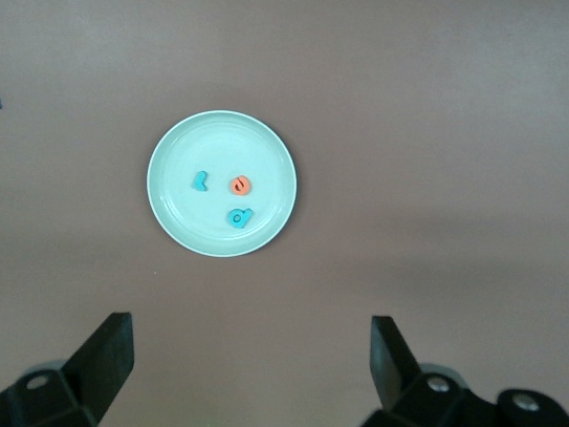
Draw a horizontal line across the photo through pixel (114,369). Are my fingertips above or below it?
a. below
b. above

b

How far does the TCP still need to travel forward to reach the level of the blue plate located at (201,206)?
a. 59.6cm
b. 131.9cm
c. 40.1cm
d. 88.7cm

c

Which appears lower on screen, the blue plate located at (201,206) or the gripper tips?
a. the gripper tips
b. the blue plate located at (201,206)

a

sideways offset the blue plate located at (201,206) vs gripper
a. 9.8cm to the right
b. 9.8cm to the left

b

